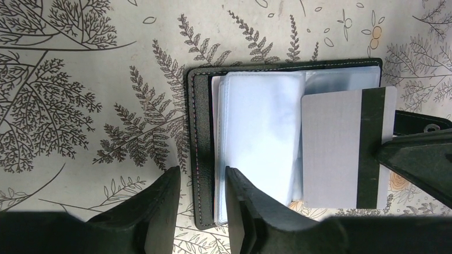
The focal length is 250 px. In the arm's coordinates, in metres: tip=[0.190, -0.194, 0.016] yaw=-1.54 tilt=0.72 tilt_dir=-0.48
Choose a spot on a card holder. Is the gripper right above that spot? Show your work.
Card holder: at (199, 75)
Spot straight below the gripper: (200, 170)
Gap right in the picture: about -0.001 m
Gap up in the picture: about 0.056 m
Picture right, in the arm's axes = (cos(yaw), sin(yaw)) = (cos(-1.54), sin(-1.54)) = (0.031, -1.000)
Picture up, in the arm's axes = (-sin(yaw), cos(yaw)) = (1.000, 0.031)
Move = gap right * picture right + gap up * picture up = -0.001 * (0.031, -1.000) + 0.056 * (1.000, 0.031) = (0.056, 0.003) m
Target = tip + move = (0.190, -0.194) + (0.056, 0.003) = (0.246, -0.191) m
Distance to move = sqrt(0.056^2 + 0.003^2) = 0.056 m
Lined up (within 0.02 m)? 0.056 >= 0.02, so no
